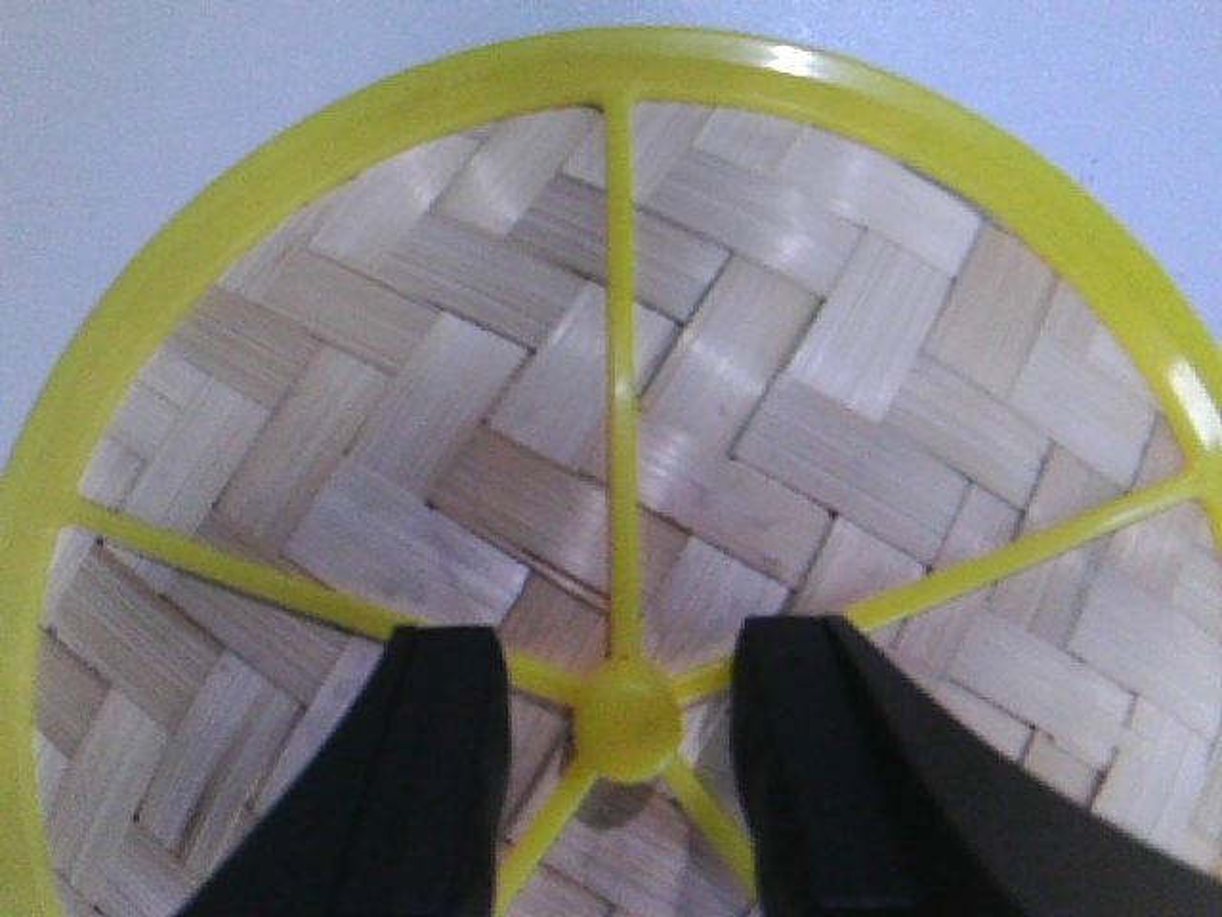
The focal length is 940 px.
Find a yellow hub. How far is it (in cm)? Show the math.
Position in the image: (625, 717)
Endpoints: (628, 660), (628, 782)
Span in the image = 782 − 660 = 122 px
Actual span ≈ 1.5 cm
Distance from the camera = focal length × actual span ÷ span in the image = 940 × 1.5 ÷ 122 = 11.6 cm
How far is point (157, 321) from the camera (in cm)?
14.2
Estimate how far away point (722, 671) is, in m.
0.12
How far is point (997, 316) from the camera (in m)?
0.14
